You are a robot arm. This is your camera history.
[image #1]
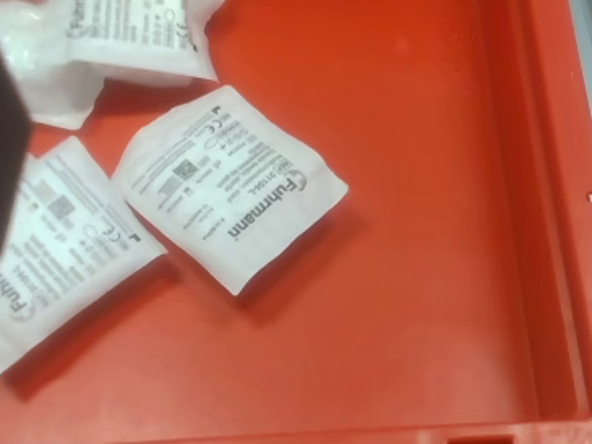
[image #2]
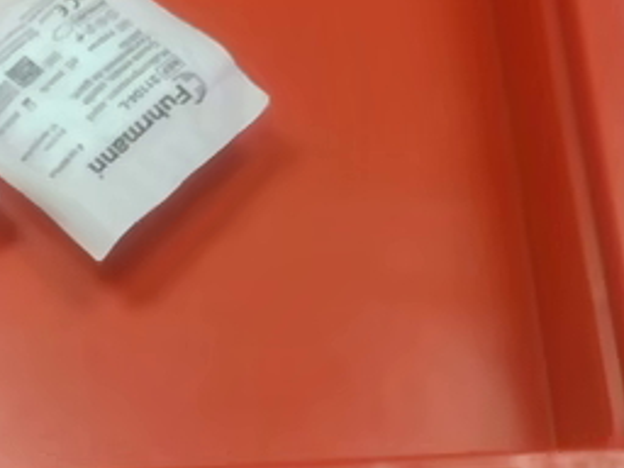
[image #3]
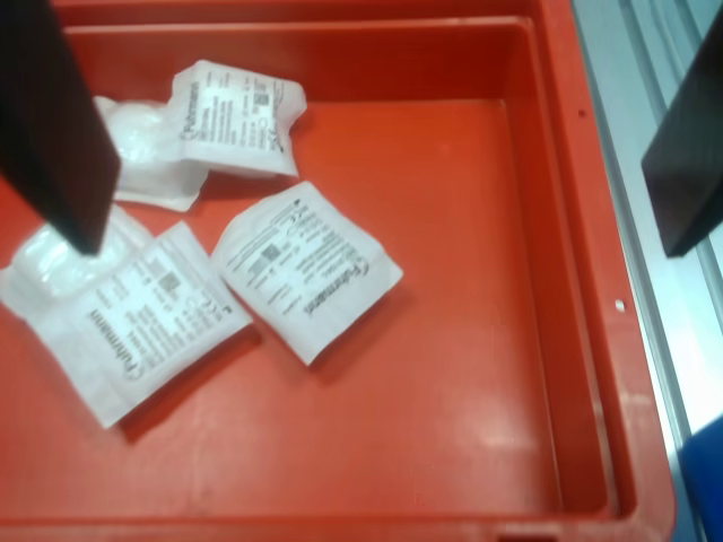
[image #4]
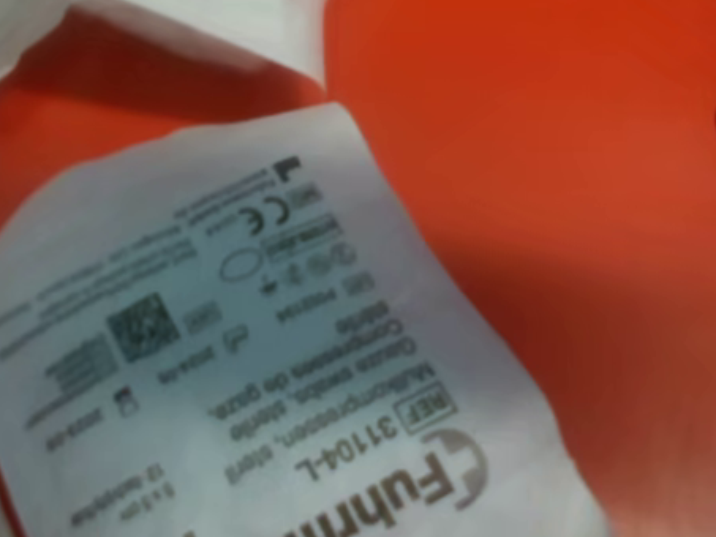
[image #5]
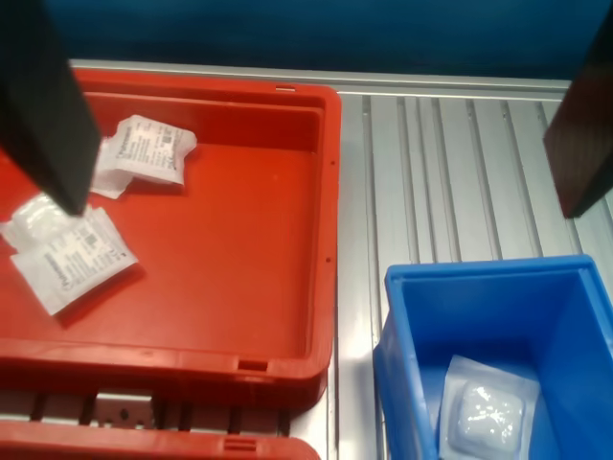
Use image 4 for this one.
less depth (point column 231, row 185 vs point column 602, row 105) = point column 231, row 185
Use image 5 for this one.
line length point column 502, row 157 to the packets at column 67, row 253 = 18 in
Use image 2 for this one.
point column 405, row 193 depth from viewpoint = 17 in
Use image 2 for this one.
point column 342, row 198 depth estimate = 17 in
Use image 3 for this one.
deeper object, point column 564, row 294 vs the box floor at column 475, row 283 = the box floor at column 475, row 283
